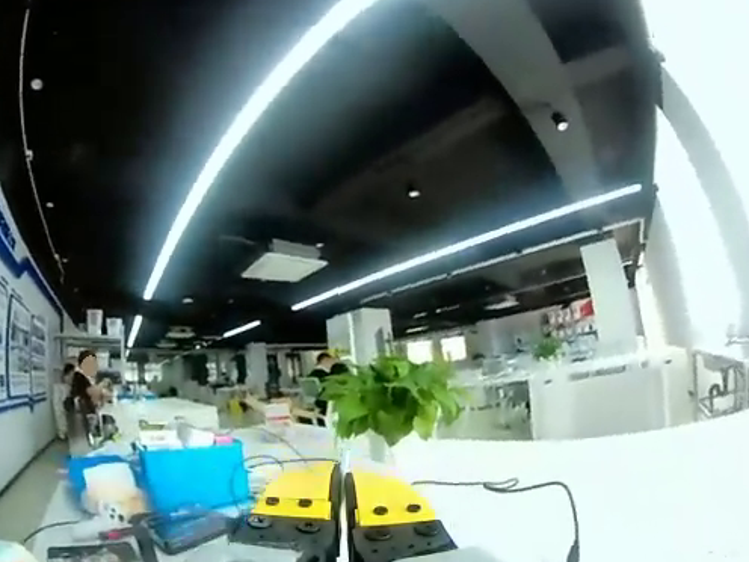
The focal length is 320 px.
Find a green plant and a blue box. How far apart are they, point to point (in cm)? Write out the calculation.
Green plant: at (393, 398), depth ≈ 72.2 cm
Blue box: at (192, 476), depth ≈ 51.2 cm
Difference across the image ≈ 42.7 cm
Depth difference = 72.2 − 51.2 = 21.0 cm
Total distance = √(difference across the image² + depth difference²) = √(42.7² + 21.0²) = 47.6 cm
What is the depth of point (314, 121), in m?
2.073
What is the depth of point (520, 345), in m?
4.989
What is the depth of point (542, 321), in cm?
492.1
